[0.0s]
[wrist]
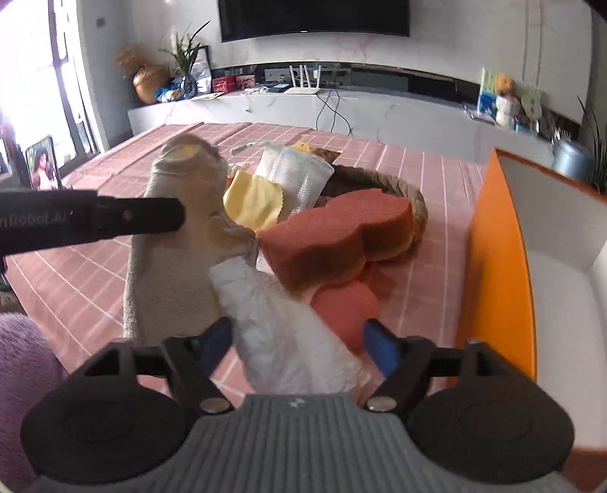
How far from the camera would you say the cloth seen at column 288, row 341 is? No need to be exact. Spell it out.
Thirteen centimetres
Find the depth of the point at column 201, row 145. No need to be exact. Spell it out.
Fifteen centimetres
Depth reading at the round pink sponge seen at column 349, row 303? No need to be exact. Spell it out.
Nineteen centimetres
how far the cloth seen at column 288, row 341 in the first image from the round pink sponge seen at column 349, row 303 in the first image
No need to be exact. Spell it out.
Seven centimetres
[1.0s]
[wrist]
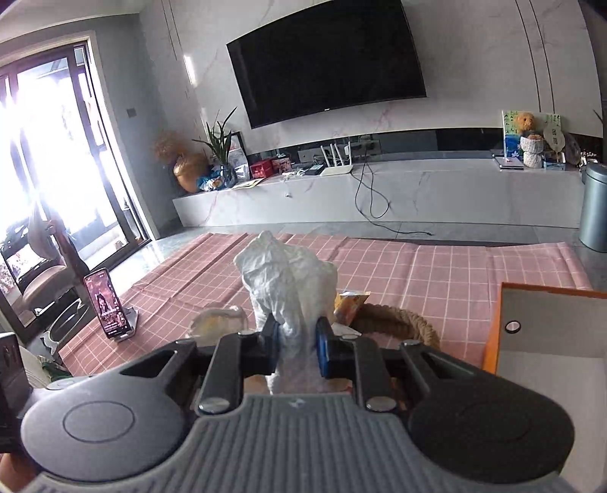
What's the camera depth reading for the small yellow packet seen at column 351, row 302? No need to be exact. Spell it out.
Thirty-nine centimetres
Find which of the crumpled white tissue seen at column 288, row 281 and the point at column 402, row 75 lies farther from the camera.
The point at column 402, row 75
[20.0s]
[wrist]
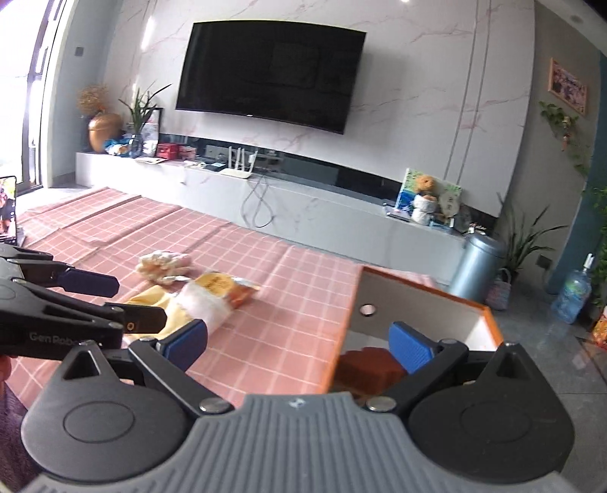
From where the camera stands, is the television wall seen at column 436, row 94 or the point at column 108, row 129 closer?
The television wall seen at column 436, row 94
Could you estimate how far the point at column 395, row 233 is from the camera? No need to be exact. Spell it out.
One hundred fifty-four centimetres
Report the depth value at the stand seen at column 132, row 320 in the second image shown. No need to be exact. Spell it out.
Fifty-eight centimetres
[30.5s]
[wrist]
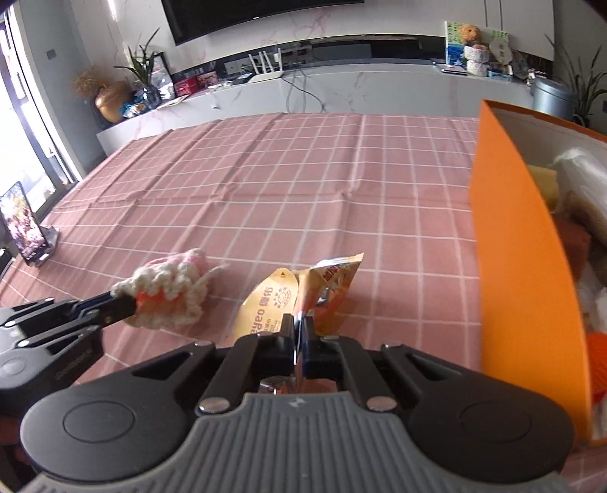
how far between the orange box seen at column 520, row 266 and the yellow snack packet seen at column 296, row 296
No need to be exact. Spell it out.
Thirteen centimetres
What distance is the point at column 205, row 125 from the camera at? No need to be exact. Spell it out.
Sixty-two centimetres
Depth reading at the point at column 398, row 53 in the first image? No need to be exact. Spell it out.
One hundred twenty-two centimetres
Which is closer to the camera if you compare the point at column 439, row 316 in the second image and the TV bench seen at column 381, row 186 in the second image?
The point at column 439, row 316 in the second image
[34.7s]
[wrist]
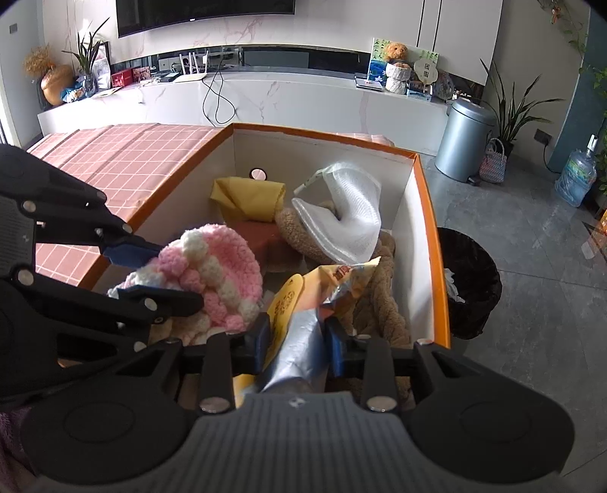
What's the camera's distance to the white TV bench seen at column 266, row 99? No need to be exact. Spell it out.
One hundred thirty-four centimetres
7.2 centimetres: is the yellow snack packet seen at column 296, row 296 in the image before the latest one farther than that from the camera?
Yes
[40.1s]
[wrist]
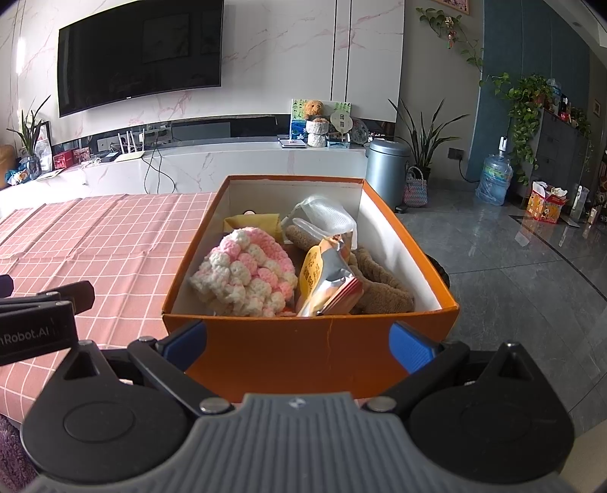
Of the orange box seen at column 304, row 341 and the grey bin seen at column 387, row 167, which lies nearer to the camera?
The orange box
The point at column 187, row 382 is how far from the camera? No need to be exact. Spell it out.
Seven centimetres
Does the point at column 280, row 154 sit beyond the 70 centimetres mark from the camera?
Yes
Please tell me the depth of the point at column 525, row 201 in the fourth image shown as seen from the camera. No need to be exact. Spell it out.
Twelve centimetres
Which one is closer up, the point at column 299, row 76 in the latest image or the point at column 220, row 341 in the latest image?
The point at column 220, row 341 in the latest image
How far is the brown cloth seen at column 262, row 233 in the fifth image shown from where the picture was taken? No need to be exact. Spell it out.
Twenty-six centimetres
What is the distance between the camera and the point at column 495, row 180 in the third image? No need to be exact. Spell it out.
One hundred forty-nine centimetres
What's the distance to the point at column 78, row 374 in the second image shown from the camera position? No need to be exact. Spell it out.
Forty-six centimetres
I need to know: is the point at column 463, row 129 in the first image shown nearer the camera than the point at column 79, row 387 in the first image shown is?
No
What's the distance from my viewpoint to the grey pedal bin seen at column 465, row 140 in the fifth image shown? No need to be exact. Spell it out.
One hundred eleven centimetres
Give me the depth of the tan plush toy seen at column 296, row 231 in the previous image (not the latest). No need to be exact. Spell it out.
Twenty-three centimetres
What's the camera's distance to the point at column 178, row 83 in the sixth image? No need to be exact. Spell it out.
One hundred thirty-three centimetres
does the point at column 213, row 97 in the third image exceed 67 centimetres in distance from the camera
Yes
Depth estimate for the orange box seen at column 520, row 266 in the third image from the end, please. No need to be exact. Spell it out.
Twelve centimetres
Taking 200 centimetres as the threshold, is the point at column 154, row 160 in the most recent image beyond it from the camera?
No
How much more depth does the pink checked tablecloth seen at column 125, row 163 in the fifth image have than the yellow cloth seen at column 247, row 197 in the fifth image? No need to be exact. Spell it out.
Seventeen centimetres
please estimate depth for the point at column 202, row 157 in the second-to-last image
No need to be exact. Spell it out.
Twenty-five centimetres
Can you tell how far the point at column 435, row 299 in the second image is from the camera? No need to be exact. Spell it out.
Forty-three centimetres
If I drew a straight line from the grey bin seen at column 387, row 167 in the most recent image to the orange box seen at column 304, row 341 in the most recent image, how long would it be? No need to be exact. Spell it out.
One hundred forty-five centimetres
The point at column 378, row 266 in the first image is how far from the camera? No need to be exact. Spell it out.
Twenty-eight centimetres
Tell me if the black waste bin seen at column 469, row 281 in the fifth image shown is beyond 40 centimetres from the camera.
Yes
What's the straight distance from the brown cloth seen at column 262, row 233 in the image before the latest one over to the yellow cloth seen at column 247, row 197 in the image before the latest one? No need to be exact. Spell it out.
Five centimetres
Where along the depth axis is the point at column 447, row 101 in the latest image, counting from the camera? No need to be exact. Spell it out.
One hundred sixty-eight centimetres
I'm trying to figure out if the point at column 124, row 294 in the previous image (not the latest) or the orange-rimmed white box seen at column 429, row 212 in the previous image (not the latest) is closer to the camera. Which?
The point at column 124, row 294 in the previous image (not the latest)
